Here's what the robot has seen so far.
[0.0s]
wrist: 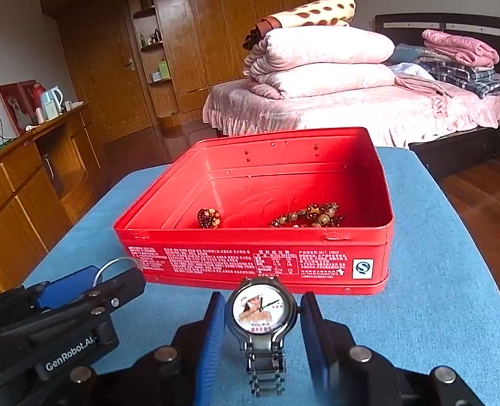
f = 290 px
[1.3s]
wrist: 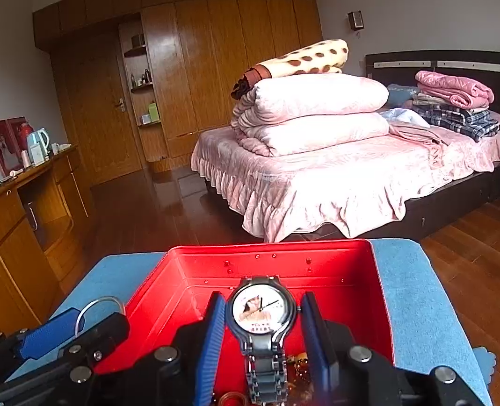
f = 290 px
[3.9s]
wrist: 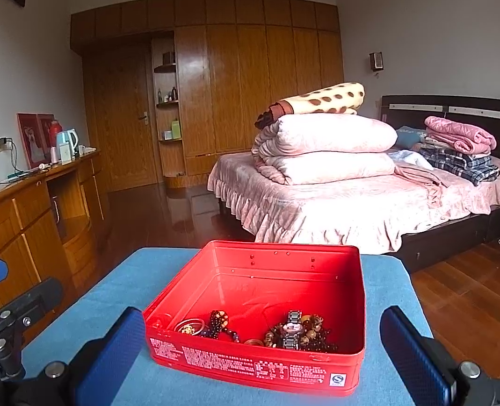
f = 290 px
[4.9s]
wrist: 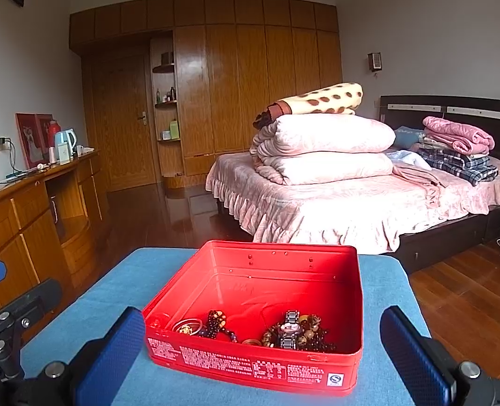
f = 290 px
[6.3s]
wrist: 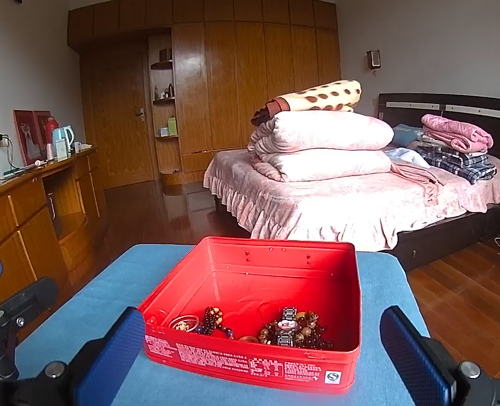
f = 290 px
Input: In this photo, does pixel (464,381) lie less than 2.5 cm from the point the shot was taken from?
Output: No
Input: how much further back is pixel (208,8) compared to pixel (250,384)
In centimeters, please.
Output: 279.7
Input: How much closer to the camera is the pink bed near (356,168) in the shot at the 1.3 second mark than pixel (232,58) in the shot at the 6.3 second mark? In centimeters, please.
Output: 234.7
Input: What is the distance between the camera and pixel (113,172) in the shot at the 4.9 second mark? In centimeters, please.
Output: 380.0
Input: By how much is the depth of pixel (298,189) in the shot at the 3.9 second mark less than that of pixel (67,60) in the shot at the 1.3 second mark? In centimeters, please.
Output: 175.4
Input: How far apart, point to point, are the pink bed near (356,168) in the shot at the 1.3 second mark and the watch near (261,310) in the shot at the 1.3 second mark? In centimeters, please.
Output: 97.4
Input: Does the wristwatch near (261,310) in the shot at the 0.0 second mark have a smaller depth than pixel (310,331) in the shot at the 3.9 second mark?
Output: Yes
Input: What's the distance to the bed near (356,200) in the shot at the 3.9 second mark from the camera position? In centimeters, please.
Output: 111.8
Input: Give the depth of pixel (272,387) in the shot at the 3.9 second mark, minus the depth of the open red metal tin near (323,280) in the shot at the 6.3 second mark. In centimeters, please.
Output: -19.0
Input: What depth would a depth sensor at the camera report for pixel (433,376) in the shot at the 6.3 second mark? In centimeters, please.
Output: 5.8
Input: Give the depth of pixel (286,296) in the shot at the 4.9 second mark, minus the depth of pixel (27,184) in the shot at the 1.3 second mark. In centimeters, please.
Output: -95.8
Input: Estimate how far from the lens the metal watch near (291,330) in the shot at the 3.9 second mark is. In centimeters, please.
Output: 31.6
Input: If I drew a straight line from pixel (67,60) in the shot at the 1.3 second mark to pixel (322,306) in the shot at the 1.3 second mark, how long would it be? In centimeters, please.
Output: 426.4
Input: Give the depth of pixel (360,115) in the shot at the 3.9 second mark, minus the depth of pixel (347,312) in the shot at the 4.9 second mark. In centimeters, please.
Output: 321.0
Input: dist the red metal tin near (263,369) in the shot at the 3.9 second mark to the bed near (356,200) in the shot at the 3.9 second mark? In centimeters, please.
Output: 97.8
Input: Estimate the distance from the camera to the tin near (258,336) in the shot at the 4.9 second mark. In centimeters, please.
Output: 34.8
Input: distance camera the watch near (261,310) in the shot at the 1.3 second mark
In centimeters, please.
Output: 11.4
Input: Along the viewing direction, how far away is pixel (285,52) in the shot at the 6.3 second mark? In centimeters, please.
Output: 349.7
